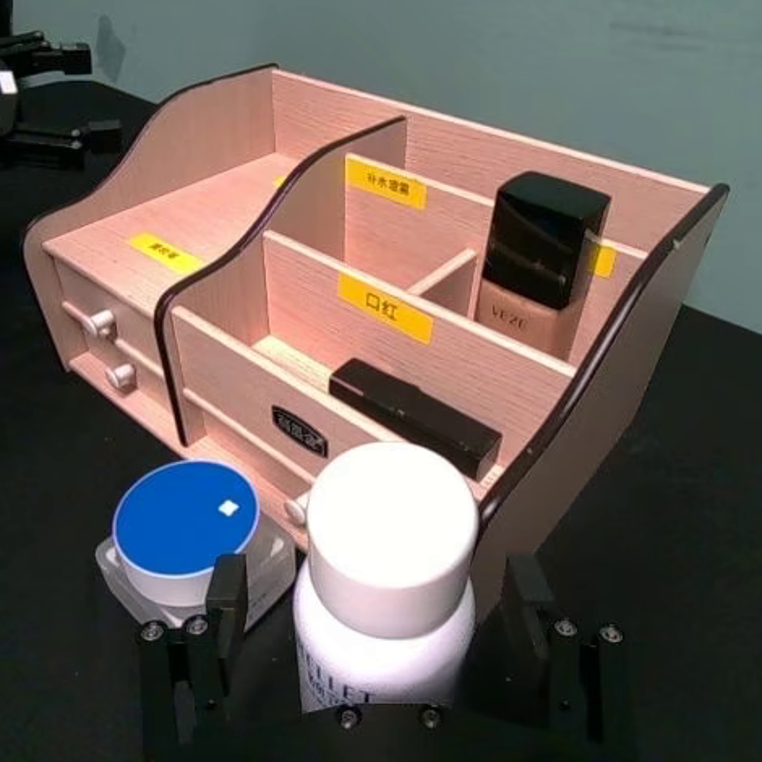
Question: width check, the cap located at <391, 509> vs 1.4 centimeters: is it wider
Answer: yes

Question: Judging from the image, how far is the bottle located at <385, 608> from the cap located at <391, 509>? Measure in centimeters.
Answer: 1.9 centimeters

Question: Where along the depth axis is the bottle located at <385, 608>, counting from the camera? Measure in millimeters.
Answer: 125 millimeters

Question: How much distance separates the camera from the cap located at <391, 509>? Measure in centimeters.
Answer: 13.2 centimeters

